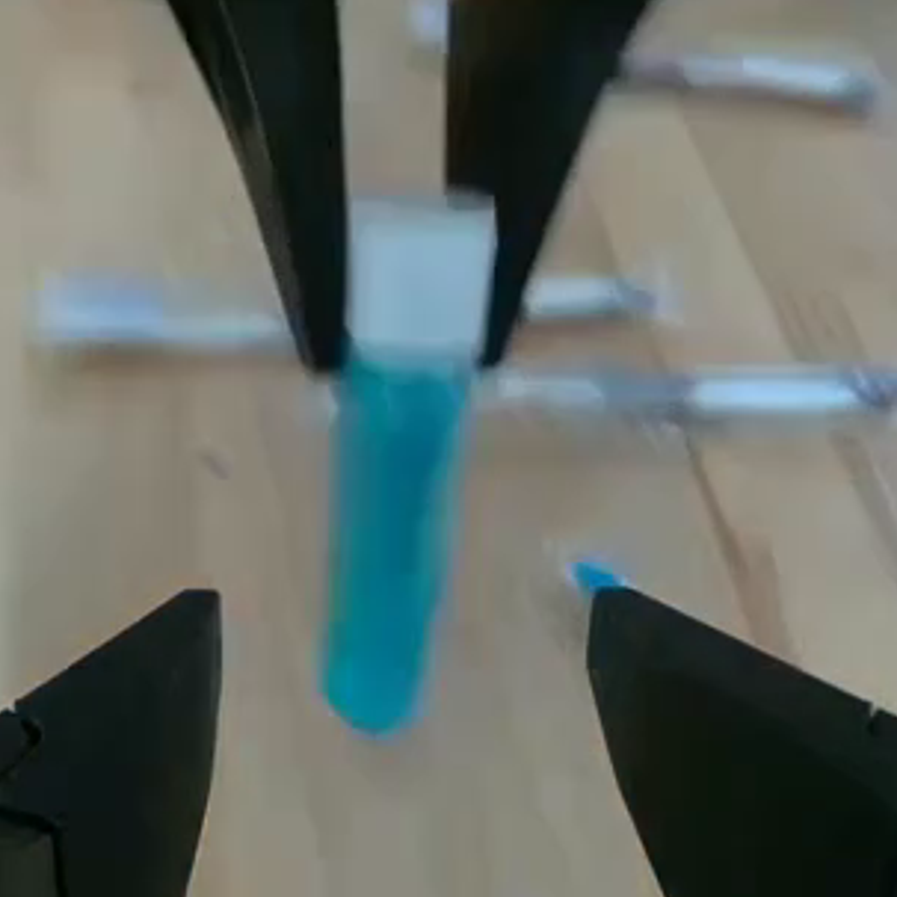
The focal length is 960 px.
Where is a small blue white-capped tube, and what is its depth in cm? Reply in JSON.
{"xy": [418, 238], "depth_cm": 13.9}
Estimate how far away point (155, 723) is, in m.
0.079
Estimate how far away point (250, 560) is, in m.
0.243
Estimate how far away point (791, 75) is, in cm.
36.3
